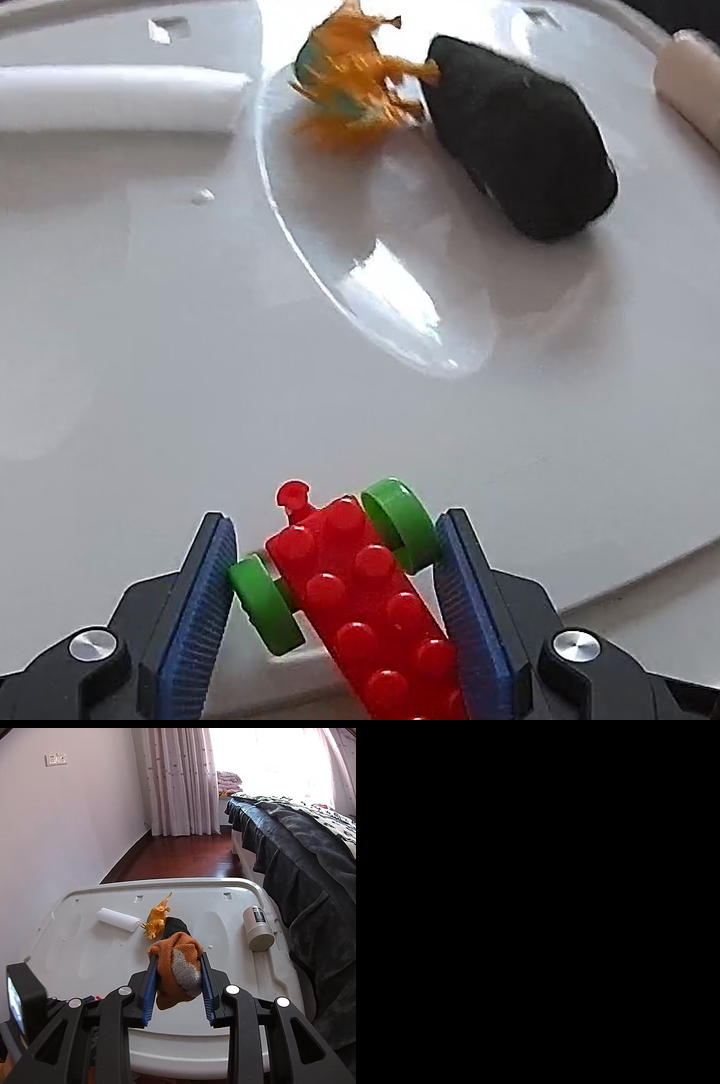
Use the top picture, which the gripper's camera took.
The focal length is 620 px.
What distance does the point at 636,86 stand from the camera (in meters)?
0.30

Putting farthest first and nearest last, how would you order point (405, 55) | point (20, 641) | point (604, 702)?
1. point (405, 55)
2. point (20, 641)
3. point (604, 702)

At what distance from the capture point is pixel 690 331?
0.629 feet

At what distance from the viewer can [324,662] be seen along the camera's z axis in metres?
0.12

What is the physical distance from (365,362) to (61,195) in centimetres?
12.6

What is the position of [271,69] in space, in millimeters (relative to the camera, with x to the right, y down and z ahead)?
(-39, -133, 261)

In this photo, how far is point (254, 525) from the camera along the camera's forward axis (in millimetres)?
138

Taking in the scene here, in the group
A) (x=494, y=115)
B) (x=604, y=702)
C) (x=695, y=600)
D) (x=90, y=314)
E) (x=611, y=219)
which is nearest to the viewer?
(x=604, y=702)

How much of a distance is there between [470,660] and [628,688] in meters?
0.03

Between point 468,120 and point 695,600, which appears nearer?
point 695,600

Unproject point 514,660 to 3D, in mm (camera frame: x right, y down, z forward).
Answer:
(22, 41, 76)

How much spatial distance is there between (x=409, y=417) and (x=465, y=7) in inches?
11.51

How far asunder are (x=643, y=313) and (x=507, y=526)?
96mm

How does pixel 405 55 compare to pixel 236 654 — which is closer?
pixel 236 654

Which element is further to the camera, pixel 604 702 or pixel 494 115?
pixel 494 115

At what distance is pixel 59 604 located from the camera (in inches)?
4.70

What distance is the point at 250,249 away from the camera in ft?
0.62

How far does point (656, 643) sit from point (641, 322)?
0.10 m

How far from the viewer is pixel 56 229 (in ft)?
0.62

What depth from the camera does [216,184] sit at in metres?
0.21

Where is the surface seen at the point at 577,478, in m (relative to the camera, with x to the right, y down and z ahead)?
(0.057, 0.030, 0.154)

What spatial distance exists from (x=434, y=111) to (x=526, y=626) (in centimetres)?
19.5

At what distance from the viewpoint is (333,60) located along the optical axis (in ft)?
0.73
